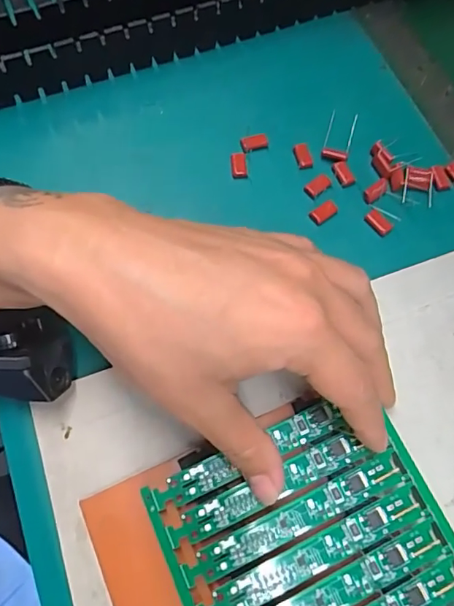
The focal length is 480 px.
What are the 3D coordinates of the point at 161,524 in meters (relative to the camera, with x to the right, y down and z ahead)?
(-0.029, 0.100, 0.216)

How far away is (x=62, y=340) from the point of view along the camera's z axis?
22.6cm

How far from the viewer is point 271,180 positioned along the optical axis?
300 mm

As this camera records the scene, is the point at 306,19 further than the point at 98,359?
Yes

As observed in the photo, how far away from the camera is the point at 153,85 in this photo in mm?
327

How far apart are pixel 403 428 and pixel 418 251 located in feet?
0.338

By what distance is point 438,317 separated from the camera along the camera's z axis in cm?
27.0

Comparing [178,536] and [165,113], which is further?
[165,113]

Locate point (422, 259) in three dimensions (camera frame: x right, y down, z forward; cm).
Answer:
(11.4, -2.5, 28.0)

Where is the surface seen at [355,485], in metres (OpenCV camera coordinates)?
(0.060, 0.085, 0.223)

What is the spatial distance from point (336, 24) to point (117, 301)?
0.992ft

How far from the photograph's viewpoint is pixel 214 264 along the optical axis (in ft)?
0.582

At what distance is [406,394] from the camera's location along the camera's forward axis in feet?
0.831

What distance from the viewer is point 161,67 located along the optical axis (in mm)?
330

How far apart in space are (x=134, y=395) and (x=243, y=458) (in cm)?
7.3

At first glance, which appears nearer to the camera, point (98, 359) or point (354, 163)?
point (98, 359)

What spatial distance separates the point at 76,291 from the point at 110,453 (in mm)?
103

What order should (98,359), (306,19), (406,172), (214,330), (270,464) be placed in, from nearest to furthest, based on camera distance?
(214,330)
(270,464)
(98,359)
(406,172)
(306,19)

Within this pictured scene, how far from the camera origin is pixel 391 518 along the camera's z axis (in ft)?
0.718

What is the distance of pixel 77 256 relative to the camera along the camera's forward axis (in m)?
0.172

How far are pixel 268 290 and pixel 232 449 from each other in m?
0.072

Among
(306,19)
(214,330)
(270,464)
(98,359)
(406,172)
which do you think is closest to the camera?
(214,330)

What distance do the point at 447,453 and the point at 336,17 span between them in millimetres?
310
